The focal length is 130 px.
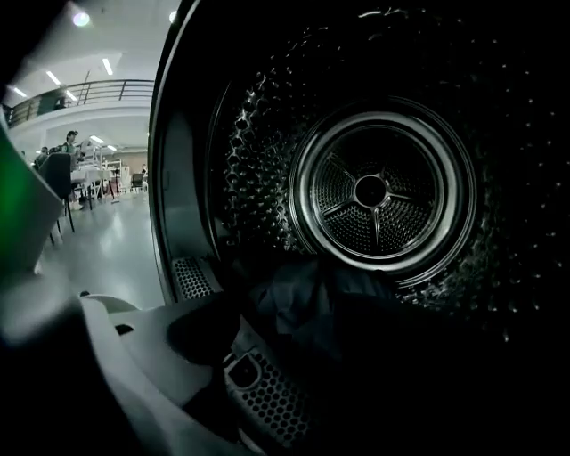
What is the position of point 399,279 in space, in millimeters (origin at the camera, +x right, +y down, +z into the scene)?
(335, 155, 304)

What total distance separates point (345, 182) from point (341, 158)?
8.2 centimetres

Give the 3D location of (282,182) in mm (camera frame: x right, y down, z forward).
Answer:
(-5, -168, 499)

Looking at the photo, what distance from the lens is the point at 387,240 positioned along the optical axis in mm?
349

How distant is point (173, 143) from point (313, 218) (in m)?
0.473

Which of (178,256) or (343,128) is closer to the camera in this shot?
(178,256)

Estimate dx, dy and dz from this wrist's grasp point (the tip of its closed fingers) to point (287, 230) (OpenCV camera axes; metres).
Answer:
(0.019, -0.036, 0.422)

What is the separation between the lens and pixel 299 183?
50.1 cm

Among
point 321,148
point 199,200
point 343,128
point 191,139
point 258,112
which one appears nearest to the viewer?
point 191,139

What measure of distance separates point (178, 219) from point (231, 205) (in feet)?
0.611

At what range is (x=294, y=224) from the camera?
52.9 centimetres

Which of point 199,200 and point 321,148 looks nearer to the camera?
point 199,200

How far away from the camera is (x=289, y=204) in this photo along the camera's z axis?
52.6cm

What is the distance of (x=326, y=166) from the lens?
0.454 m

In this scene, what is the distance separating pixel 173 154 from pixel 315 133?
0.434 meters

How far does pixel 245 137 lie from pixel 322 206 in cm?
34.9

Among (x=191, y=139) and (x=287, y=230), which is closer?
(x=191, y=139)

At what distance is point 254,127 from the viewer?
0.320 metres

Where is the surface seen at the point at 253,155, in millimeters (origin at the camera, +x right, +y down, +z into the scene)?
(-94, -215, 376)

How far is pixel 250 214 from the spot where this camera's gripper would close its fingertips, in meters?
0.335

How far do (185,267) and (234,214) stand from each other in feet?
0.728

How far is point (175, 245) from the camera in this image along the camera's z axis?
0.582ft

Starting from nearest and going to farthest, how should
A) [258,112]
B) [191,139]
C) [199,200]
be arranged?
[191,139] < [199,200] < [258,112]

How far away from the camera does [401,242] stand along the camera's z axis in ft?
1.058

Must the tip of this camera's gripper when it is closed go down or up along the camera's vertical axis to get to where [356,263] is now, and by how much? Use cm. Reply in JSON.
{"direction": "down", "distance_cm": 7.4}

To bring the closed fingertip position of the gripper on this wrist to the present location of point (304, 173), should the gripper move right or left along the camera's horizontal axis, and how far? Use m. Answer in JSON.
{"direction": "right", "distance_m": 0.083}

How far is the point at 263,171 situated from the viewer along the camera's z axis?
0.427 metres
